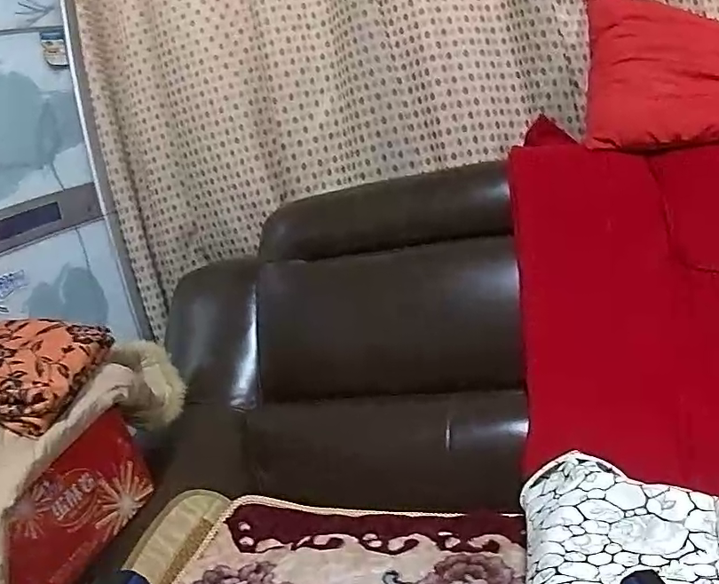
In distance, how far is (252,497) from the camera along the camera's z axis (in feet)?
2.611

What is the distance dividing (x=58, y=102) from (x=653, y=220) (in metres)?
1.218

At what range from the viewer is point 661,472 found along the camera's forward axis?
61.4cm

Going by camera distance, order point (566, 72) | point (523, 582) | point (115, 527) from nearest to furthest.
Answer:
point (523, 582), point (115, 527), point (566, 72)

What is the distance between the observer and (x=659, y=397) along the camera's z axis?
25.67 inches

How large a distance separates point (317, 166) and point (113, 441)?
671 millimetres

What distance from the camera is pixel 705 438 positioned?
0.615m

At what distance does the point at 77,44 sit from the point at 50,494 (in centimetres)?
106.4

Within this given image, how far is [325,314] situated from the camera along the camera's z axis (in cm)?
92.0

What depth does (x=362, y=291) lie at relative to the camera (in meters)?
0.898

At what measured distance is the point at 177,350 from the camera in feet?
3.641

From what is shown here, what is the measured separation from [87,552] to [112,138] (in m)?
0.952

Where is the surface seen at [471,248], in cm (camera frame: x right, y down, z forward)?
(17.6, -7.3, 84.9)

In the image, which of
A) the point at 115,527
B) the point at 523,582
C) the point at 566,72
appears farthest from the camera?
the point at 566,72

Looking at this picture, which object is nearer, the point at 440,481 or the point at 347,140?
the point at 440,481

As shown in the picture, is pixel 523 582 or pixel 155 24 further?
pixel 155 24

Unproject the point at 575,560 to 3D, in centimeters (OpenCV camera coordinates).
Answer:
(19.5, 23.2, 41.3)

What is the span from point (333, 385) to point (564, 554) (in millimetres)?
534

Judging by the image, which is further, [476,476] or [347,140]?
[347,140]

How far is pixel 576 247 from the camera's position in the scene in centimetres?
75.6

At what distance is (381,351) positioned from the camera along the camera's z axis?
33.85 inches

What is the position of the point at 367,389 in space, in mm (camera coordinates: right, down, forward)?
(14, 158, 873)

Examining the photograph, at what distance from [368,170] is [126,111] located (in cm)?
60.8
